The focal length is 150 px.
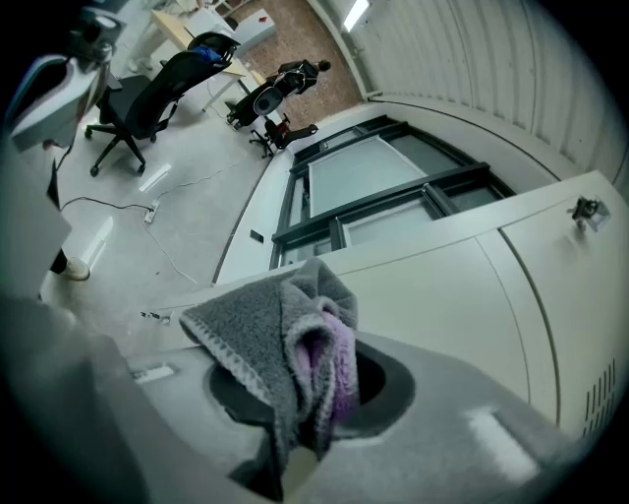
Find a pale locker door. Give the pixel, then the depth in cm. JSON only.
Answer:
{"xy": [442, 295], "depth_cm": 8.6}

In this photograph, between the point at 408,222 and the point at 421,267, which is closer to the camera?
the point at 421,267

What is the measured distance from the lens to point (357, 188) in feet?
4.860

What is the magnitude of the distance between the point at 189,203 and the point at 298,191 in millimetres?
1699

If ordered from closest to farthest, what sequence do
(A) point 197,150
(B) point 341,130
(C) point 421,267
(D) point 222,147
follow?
(C) point 421,267 < (A) point 197,150 < (D) point 222,147 < (B) point 341,130

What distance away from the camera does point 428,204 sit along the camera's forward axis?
3.250ft

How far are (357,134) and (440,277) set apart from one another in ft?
10.867

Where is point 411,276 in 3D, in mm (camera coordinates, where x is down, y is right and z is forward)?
(19, 76, 106)

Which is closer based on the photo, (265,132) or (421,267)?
(421,267)

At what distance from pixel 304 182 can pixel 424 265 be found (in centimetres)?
277.9

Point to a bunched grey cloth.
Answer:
(260,339)

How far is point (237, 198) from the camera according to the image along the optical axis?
166.0 cm

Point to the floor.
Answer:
[188,149]

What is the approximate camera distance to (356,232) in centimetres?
119.9

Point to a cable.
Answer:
(160, 242)

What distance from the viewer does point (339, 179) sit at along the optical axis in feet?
5.702

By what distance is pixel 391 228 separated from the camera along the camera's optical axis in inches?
41.68

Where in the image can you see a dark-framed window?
(378, 187)

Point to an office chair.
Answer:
[147, 85]

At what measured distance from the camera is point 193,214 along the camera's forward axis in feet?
3.610

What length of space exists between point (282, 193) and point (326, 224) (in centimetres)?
115.1

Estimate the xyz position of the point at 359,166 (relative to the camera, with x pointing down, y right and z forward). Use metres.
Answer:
(-1.095, 0.558, 1.707)

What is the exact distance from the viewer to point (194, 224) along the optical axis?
108.8 centimetres
